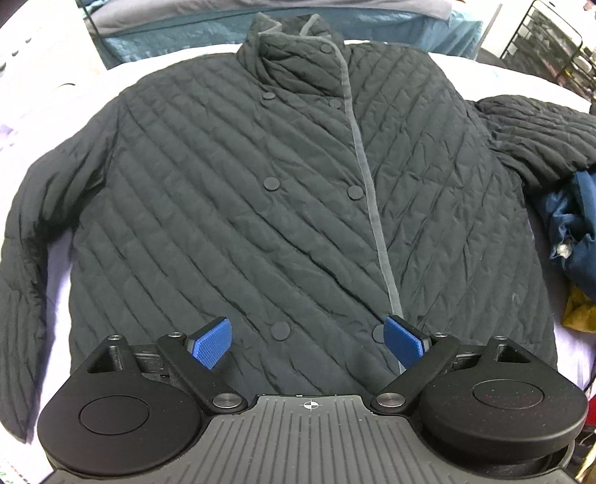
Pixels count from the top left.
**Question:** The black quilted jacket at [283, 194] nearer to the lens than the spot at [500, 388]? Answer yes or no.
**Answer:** no

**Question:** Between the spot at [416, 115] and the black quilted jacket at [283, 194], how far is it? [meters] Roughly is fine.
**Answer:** 0.18m

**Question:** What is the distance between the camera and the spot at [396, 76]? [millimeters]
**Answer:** 296mm

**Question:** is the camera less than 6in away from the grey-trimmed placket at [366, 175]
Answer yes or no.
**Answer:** no

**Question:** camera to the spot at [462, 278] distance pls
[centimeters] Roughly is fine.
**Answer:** 22cm

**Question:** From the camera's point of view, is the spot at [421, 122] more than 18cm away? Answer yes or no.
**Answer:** yes

